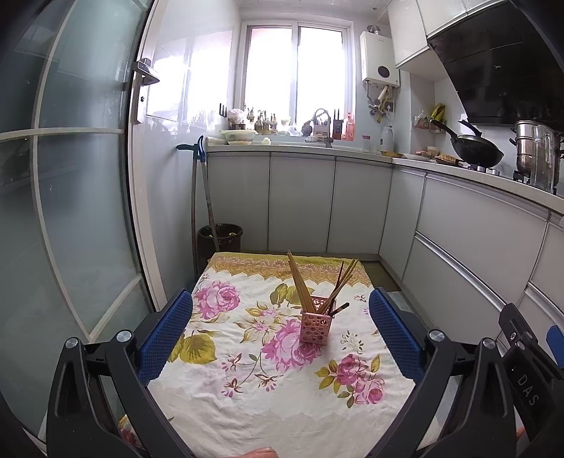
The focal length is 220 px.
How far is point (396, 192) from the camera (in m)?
1.237
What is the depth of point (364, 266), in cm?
146.9
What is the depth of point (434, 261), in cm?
83.9
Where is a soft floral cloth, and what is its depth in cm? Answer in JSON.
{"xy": [247, 388], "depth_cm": 35.0}
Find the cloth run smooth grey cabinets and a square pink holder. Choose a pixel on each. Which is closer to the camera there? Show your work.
Cloth run smooth grey cabinets: at (300, 204), depth: about 136.8 cm
Square pink holder: at (314, 319), depth: about 45.6 cm
Compare the depths: 45.6 < 136.8
Closer: square pink holder
